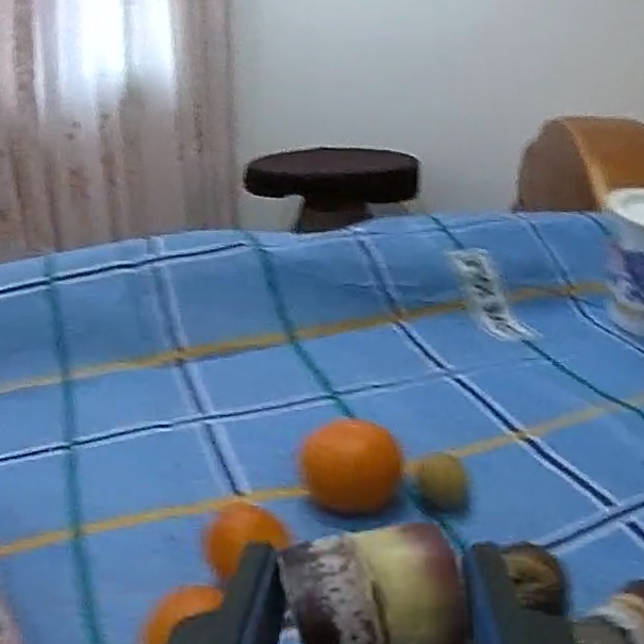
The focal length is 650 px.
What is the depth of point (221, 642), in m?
0.088
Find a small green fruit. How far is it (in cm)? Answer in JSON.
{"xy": [439, 480], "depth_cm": 29.4}
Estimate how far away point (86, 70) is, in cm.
151.1
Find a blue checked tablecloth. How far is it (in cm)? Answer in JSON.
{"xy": [604, 438], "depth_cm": 34.4}
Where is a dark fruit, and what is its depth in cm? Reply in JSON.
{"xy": [540, 576], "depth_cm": 23.2}
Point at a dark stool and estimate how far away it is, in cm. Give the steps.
Pixel: (332, 177)
Endpoints: (255, 196), (420, 178)
Apparent size = √((420 − 255)² + (196 − 178)²) = 166 px
True size ≈ 55.1 cm
Depth = focal length × true size ÷ apparent size = 650 × 55.1 ÷ 166 = 215.8 cm
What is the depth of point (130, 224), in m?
1.922
